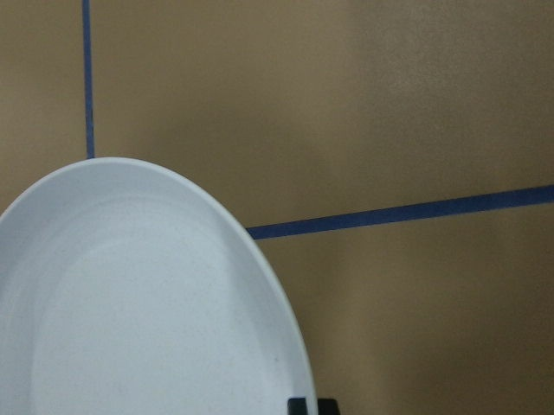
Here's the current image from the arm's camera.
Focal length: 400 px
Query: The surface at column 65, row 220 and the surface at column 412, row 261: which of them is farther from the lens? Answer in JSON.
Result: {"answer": "surface at column 412, row 261"}
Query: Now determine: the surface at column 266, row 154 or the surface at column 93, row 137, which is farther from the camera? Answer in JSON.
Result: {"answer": "surface at column 93, row 137"}
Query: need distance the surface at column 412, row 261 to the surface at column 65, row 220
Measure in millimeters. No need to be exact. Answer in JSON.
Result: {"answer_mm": 207}
